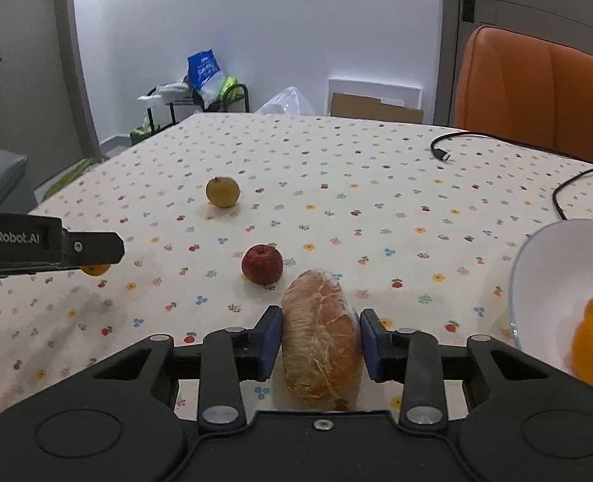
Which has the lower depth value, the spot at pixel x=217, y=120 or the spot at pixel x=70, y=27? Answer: spot at pixel x=217, y=120
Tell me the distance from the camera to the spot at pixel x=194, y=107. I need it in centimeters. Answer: 189
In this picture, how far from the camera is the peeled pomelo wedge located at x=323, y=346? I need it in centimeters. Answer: 11
